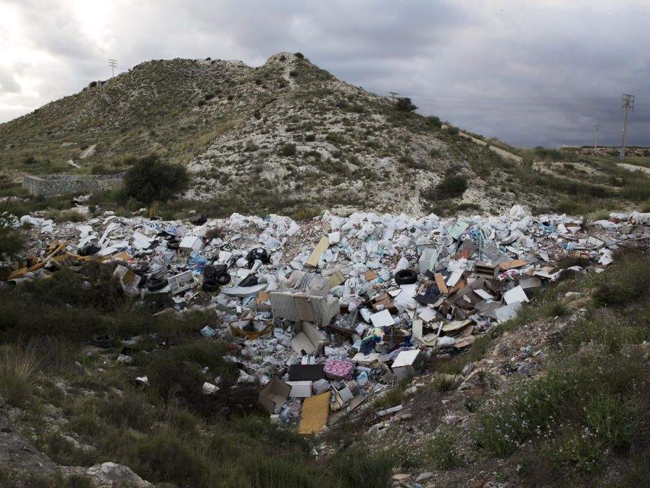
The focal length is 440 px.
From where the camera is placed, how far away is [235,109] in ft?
117

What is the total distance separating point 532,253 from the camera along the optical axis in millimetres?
9068

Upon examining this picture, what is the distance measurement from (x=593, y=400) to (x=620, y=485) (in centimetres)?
70

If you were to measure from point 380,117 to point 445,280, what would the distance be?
2290cm

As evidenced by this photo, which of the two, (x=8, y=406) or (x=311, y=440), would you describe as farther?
(x=311, y=440)

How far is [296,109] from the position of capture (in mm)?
29320

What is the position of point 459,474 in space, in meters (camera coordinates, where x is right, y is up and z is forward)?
(1.14, -1.97, 3.76)

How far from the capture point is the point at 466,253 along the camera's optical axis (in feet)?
30.2

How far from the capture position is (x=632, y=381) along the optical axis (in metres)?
3.79

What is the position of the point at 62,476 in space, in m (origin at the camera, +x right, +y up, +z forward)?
(-1.95, -1.72, 3.20)

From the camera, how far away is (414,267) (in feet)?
30.2

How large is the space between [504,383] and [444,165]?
21.4 m

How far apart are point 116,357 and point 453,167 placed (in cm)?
2189

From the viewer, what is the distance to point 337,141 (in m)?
25.1

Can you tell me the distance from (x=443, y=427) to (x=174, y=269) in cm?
770

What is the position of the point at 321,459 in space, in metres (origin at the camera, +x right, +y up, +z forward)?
(-0.04, -2.26, 4.59)

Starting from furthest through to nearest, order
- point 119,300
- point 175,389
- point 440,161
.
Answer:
1. point 440,161
2. point 119,300
3. point 175,389

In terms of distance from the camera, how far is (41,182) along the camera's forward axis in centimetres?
1936

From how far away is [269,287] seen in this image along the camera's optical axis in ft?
30.4

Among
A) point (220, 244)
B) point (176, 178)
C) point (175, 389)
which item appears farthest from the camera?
point (176, 178)

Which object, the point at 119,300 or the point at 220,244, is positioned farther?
the point at 220,244

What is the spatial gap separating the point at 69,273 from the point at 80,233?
4191mm

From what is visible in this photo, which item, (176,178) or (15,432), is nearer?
(15,432)
